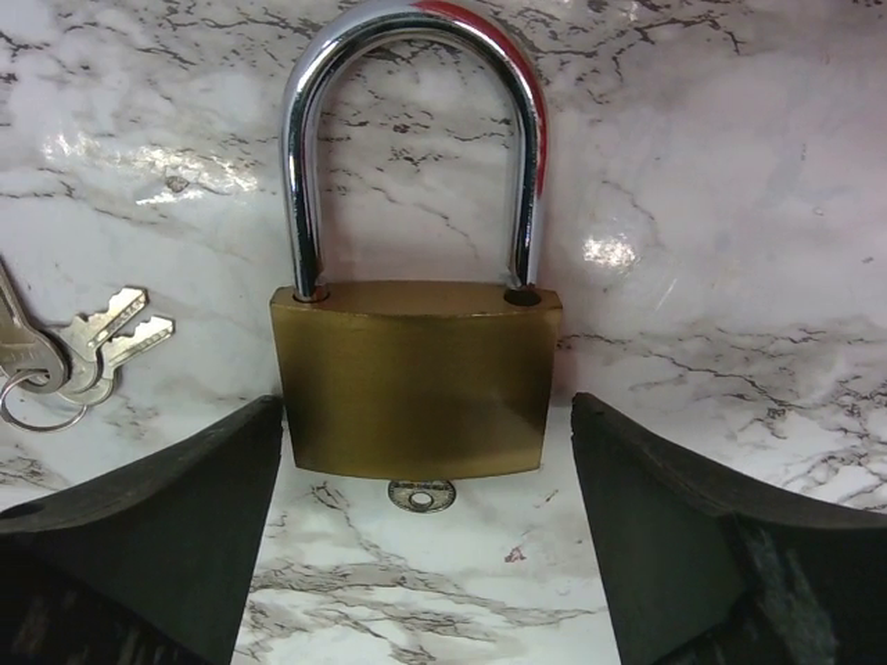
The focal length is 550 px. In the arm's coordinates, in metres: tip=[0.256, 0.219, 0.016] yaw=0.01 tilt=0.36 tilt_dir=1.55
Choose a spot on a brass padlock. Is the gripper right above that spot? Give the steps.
Brass padlock: pixel (413, 380)
Spot straight below the gripper: (424, 407)
Offset right in the image ~ -0.002 m
Offset up in the image ~ 0.018 m
Image right, in the arm's axes = (cos(yaw), sin(yaw)) = (cos(0.01), sin(0.01)) = (1.000, 0.010)
Image up, in the arm's axes = (-sin(yaw), cos(yaw)) = (-0.010, 1.000)
Move = offset right * image right + offset up * image up = -0.002 * (1.000, 0.010) + 0.018 * (-0.010, 1.000) = (-0.002, 0.018) m
Target = tip + move = (0.256, 0.219) + (-0.002, 0.018) = (0.254, 0.237) m
Distance to move = sqrt((-0.002)**2 + 0.018**2) = 0.018 m
Lined up (within 0.02 m)? 0.018 < 0.02, so yes
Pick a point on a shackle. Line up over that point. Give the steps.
Shackle: pixel (374, 24)
Spot straight below the gripper: (424, 407)
Offset right in the image ~ -0.006 m
Offset up in the image ~ 0.091 m
Image right, in the arm's axes = (cos(yaw), sin(yaw)) = (cos(0.01), sin(0.01)) = (1.000, 0.010)
Image up, in the arm's axes = (-sin(yaw), cos(yaw)) = (-0.010, 1.000)
Move = offset right * image right + offset up * image up = -0.006 * (1.000, 0.010) + 0.091 * (-0.010, 1.000) = (-0.007, 0.091) m
Target = tip + move = (0.256, 0.219) + (-0.007, 0.091) = (0.249, 0.310) m
Distance to move = sqrt((-0.007)**2 + 0.091**2) = 0.091 m
Lined up already (within 0.02 m)? 0.091 >= 0.02, so no
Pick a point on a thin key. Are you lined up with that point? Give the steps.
Thin key: pixel (25, 349)
Spot straight below the gripper: (424, 407)
Offset right in the image ~ -0.102 m
Offset up in the image ~ 0.020 m
Image right, in the arm's axes = (cos(yaw), sin(yaw)) = (cos(0.01), sin(0.01)) = (1.000, 0.010)
Image up, in the arm's axes = (-sin(yaw), cos(yaw)) = (-0.010, 1.000)
Move = offset right * image right + offset up * image up = -0.102 * (1.000, 0.010) + 0.020 * (-0.010, 1.000) = (-0.102, 0.019) m
Target = tip + move = (0.256, 0.219) + (-0.102, 0.019) = (0.154, 0.238) m
Distance to move = sqrt((-0.102)**2 + 0.019**2) = 0.104 m
Lined up (within 0.02 m)? 0.104 >= 0.02, so no
